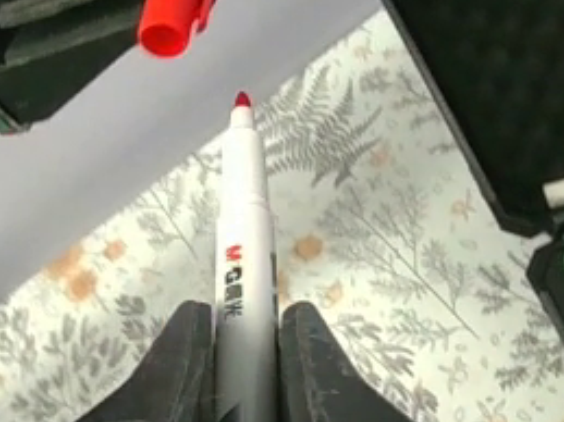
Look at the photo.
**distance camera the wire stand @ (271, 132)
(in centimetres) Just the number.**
not in view

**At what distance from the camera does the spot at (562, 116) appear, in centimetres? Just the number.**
52.3

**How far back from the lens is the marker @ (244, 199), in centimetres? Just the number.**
16.6

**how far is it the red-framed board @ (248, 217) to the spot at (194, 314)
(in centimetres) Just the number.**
not in view

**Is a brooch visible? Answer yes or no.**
no

